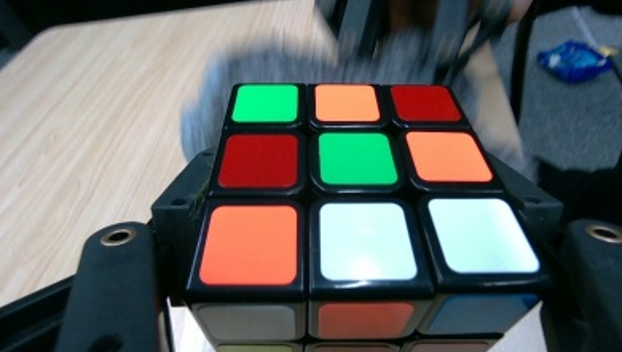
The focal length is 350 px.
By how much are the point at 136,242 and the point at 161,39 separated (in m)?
0.446

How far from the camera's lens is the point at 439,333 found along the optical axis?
7.4 cm

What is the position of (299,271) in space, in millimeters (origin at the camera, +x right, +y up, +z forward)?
(-2, -17, 62)

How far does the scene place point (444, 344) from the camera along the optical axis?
0.079 m

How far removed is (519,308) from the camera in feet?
0.214

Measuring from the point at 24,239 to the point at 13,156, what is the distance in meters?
0.119

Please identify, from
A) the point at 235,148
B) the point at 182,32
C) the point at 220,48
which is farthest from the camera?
the point at 182,32

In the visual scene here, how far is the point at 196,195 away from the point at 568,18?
199.1 cm

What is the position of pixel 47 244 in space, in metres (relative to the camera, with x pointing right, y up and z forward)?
(-0.200, -0.052, 0.262)

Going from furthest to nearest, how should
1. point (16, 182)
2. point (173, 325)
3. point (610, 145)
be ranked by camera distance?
point (610, 145) → point (16, 182) → point (173, 325)

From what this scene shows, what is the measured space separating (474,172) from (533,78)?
58.62 inches

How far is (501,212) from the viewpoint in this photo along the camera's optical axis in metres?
0.069

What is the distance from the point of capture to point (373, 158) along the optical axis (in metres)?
0.080

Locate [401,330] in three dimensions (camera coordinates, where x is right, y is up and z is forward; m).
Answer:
(0.019, -0.032, 0.071)

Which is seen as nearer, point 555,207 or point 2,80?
point 555,207

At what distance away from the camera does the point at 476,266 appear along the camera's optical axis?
0.062m

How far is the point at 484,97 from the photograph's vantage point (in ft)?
0.905

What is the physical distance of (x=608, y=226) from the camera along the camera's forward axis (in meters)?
0.070

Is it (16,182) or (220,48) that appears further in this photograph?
(220,48)

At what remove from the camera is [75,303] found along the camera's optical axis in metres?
0.056

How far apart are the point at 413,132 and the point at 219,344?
0.067 m

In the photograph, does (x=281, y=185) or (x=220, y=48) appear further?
(x=220, y=48)

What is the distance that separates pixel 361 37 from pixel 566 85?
1.444m
